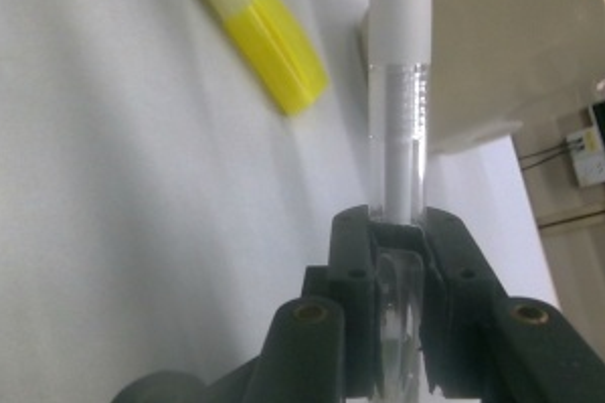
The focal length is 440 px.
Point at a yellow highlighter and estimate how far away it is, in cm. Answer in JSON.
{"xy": [262, 27], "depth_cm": 14.9}
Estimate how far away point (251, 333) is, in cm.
12.8
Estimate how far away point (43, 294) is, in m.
0.089
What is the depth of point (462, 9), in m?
0.190
